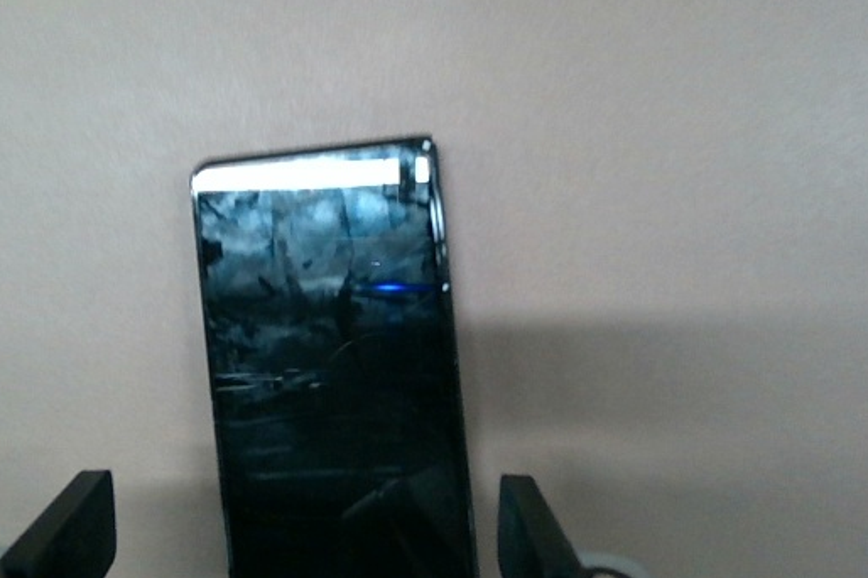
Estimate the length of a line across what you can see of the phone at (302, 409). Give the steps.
Physical span ≈ 7.4 cm
Edge pixels: (215, 418), (461, 394)
Span in the image = √((461 − 215)² + (418 − 394)²) = 247 px
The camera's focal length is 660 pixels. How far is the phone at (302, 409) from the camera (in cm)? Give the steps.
Depth = focal length × physical span ÷ span in the image = 660 × 7.4 ÷ 247 = 19.8 cm
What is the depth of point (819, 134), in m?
0.192
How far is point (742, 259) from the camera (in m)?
0.194
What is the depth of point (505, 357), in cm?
19.8
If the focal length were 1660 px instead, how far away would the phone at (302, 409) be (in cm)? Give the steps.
Depth = focal length × physical span ÷ span in the image = 1660 × 7.4 ÷ 247 = 49.7 cm
